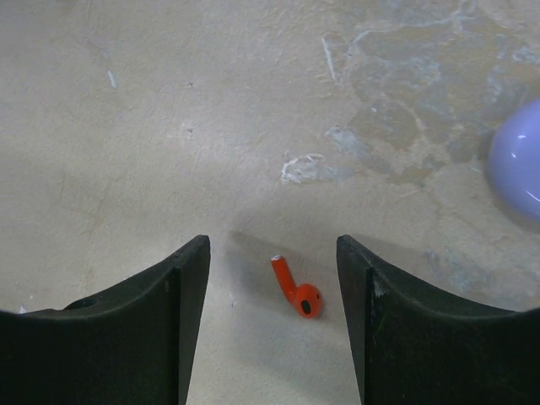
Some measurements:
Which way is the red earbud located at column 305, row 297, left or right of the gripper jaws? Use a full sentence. From the hand's current position, the red earbud located at column 305, row 297 is to the right.
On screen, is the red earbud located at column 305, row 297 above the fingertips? No.
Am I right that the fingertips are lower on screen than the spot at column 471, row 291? No.
